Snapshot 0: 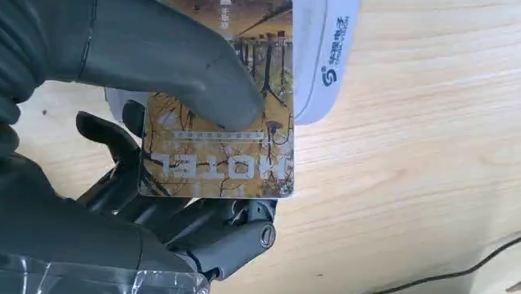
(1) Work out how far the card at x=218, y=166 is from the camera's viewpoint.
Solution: about 12.1 cm
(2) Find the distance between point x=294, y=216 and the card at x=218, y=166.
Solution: about 16.5 cm
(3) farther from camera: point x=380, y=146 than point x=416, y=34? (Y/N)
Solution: Y
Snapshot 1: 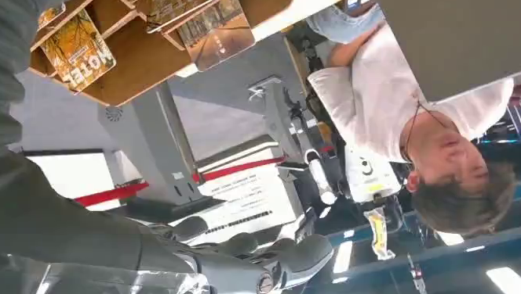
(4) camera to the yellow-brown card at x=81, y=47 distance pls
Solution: about 25.6 cm
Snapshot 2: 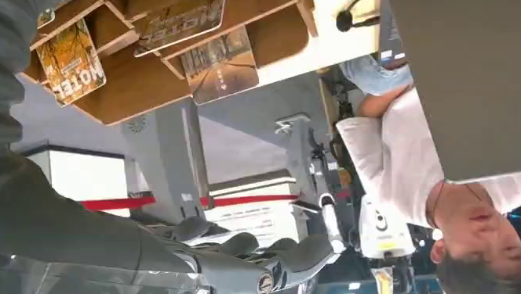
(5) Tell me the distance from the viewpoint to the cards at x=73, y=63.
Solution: about 24.1 cm
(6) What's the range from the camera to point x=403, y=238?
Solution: about 183.6 cm
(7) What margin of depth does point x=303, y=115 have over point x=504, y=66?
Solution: about 318.8 cm
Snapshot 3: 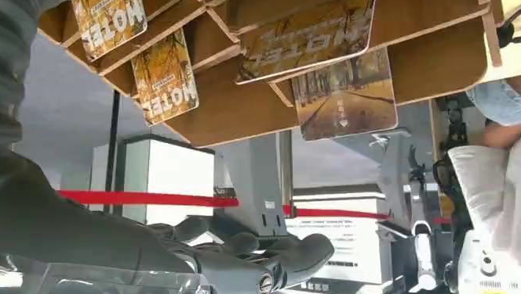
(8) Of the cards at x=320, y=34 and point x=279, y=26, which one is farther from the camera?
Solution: point x=279, y=26
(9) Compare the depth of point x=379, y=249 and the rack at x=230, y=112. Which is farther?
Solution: point x=379, y=249
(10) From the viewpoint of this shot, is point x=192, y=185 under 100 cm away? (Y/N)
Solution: N
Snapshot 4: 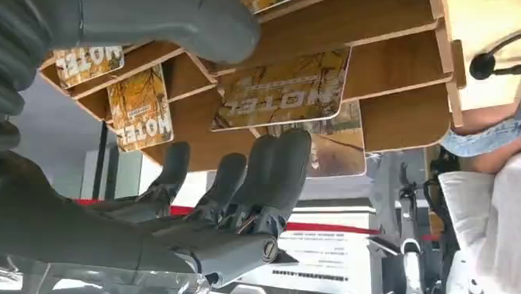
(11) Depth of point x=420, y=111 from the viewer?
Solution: about 15.9 cm
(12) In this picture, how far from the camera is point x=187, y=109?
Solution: about 24.7 cm
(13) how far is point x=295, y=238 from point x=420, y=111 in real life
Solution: about 652.7 cm
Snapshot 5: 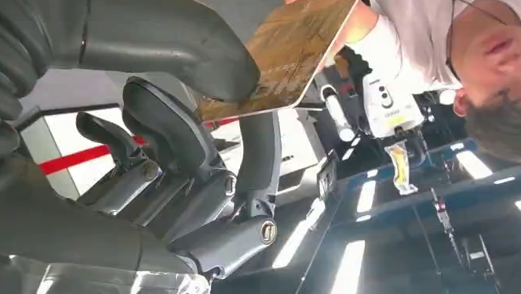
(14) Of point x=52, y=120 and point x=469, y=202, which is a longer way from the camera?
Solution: point x=469, y=202
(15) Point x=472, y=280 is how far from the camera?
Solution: about 184.4 cm
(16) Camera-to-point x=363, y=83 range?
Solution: about 189.2 cm
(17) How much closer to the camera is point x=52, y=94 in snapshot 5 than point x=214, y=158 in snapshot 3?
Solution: 114.2 cm
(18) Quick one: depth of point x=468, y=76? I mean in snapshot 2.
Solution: about 29.4 cm
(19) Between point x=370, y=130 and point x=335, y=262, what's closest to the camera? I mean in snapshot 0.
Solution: point x=370, y=130
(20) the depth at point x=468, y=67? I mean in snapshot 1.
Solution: about 29.5 cm
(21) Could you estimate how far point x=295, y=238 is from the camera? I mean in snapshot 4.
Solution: about 641.7 cm
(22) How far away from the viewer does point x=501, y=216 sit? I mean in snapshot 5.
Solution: about 356.0 cm
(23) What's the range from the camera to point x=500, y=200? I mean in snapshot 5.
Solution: about 379.1 cm
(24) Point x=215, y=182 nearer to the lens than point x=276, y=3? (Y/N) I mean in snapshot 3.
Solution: N
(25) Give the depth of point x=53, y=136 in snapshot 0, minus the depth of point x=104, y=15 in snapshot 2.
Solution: -3.5 cm
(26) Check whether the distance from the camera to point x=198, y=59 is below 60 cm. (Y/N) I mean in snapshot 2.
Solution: Y
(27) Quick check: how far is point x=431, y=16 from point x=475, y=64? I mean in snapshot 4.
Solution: about 30.4 cm
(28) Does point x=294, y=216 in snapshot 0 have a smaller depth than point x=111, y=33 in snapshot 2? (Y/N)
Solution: N
